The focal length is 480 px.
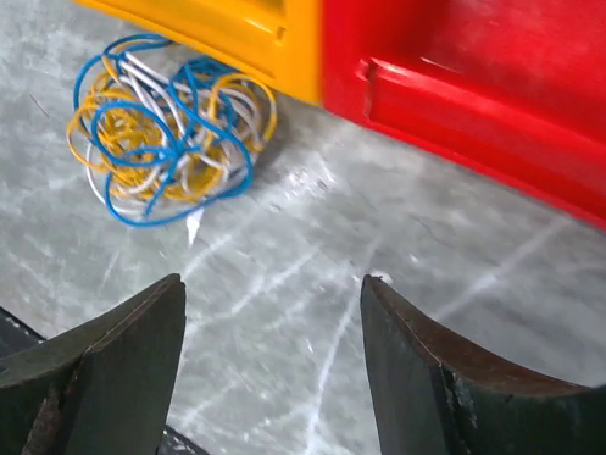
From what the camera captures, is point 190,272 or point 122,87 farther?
point 190,272

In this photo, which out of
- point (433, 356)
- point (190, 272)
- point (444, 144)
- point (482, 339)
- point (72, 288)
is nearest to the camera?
point (433, 356)

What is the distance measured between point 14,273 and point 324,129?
205 mm

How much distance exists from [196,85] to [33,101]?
0.121m

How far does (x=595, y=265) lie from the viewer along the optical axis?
0.550 feet

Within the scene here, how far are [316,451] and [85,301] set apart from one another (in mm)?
144

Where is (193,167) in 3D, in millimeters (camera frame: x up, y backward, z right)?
(22, -172, -40)

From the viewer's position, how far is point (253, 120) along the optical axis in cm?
18.0

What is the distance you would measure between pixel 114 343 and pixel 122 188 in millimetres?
104

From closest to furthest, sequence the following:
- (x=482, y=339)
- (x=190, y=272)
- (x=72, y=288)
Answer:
(x=482, y=339) → (x=190, y=272) → (x=72, y=288)

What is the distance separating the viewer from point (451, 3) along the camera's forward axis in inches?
6.37

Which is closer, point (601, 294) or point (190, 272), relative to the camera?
point (601, 294)

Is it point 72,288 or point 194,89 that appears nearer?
point 194,89

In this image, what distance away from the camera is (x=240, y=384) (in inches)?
9.13

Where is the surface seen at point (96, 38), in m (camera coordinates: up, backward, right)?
(0.087, -0.216, -0.095)

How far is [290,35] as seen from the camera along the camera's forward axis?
0.135 metres

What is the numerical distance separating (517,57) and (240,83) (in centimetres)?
9.6

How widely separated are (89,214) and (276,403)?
0.133 metres

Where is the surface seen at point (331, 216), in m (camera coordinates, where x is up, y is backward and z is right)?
(0.005, -0.197, 0.011)

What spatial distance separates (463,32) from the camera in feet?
0.536

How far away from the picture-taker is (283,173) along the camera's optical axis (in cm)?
20.0

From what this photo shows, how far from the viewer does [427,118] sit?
138 mm

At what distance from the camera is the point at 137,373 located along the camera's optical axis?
10.1cm
